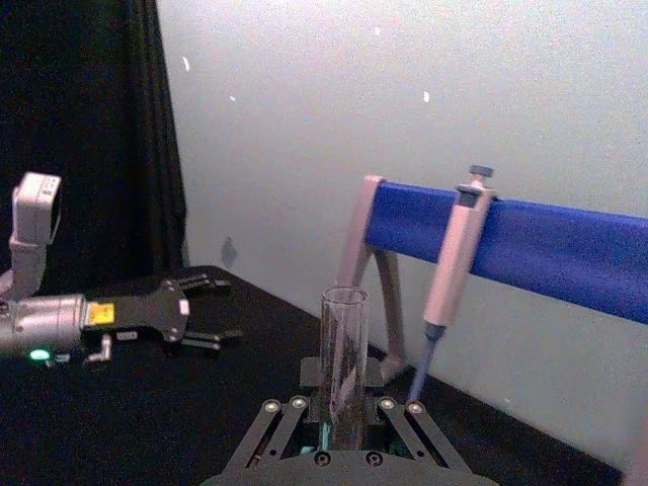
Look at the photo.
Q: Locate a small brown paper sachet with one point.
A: This photo doesn't show any small brown paper sachet.
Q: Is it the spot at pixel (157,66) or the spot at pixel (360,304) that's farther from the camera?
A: The spot at pixel (157,66)
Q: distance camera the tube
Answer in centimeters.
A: 14 centimeters
